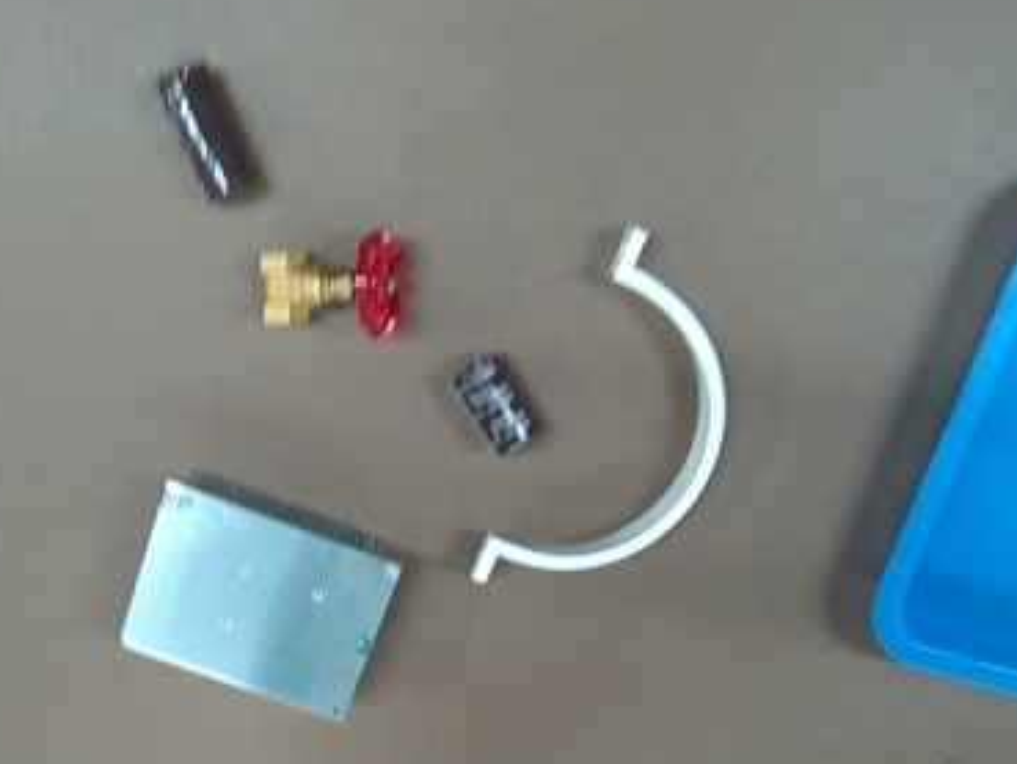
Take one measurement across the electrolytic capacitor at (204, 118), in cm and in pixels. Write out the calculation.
Real span ≈ 6.5 cm
Endpoints: (180, 68), (242, 197)
Span in pixels = sqrt((242 - 180)^2 + (197 - 68)^2) = 143 px
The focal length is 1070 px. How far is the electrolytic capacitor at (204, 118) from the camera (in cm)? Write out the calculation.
Depth = focal length * real span / span in pixels = 1070 * 6.5 / 143 = 48.6 cm
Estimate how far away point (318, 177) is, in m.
0.540
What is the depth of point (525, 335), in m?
0.560
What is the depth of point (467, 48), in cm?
51.9
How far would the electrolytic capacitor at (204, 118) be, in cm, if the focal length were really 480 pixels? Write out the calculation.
Depth = focal length * real span / span in pixels = 480 * 6.5 / 143 = 21.8 cm
